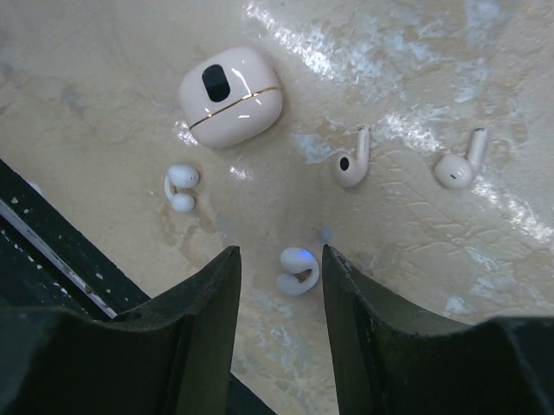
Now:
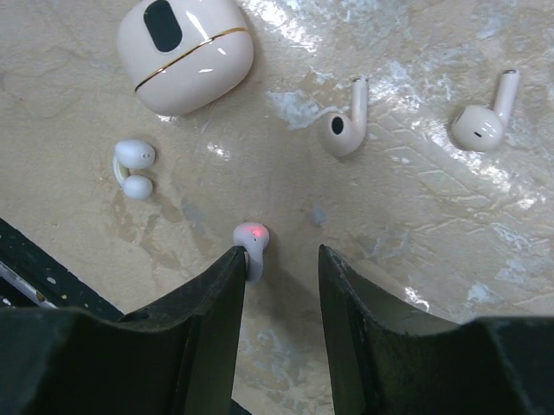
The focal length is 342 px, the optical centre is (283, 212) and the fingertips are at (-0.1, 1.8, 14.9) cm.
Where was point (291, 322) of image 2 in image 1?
[299, 320]
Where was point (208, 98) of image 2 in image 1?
[244, 137]
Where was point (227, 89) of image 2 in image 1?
[260, 131]
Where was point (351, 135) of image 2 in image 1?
[355, 171]
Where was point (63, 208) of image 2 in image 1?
[119, 216]
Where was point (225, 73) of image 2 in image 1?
[259, 119]
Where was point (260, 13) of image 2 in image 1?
[290, 74]
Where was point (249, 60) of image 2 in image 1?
[279, 109]
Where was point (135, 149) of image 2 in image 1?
[184, 172]
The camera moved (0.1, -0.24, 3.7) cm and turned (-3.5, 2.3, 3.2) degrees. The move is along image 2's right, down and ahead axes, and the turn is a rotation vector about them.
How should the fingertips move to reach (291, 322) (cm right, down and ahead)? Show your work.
Same point in image 1: (299, 320)
Lens distortion: small
Without the rotation = (299, 320) rotated by (3.5, -2.3, -3.2) degrees = (290, 297)
Parallax in y = 297 − 322 = -25 px
Pixels from centre = 297 − 212 = 85 px
Depth = (focal length × move down − pixels from centre × move ahead) ÷ parallax = (342 × (-0.24) − 85 × 3.7) ÷ (-25) = (-82.08 − 314.5) ÷ (-25) = -396.58 ÷ (-25) = 15.9 cm
Right of the camera = (x − centre x) × depth ÷ focal length = (291 − 283) × 15.9 ÷ 342 = 0.4 cm
Down from the camera = (y − centre y) × depth ÷ focal length = (322 − 212) × 15.9 ÷ 342 = 5.1 cm
From the fingertips = (right, down, depth) − fingertips = (0.4, 5.1, 15.9) − (-0.1, 1.8, 14.9) = (0.5, 3.3, 1.0) cm
Between the fingers? no
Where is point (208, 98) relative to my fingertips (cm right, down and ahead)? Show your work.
Same point in image 1: (244, 137)
Lens distortion: small
Without the rotation = (244, 137) rotated by (3.5, -2.3, -3.2) degrees = (224, 117)
Parallax in y = 117 − 98 = 19 px
Pixels from centre = 117 − 212 = -95 px
Depth = (focal length × move down − pixels from centre × move ahead) ÷ parallax = (342 × (-0.24) − (-95) × 3.7) ÷ 19 = (-82.08 − (-351.5)) ÷ 19 = 269.42 ÷ 19 = 14.2 cm
Right of the camera = (x − centre x) × depth ÷ focal length = (208 − 283) × 14.2 ÷ 342 = -3.1 cm
Down from the camera = (y − centre y) × depth ÷ focal length = (98 − 212) × 14.2 ÷ 342 = -4.7 cm
From the fingertips = (right, down, depth) − fingertips = (-3.1, -4.7, 14.2) − (-0.1, 1.8, 14.9) = (-3.0, -6.5, -0.7) cm
Between the fingers? no
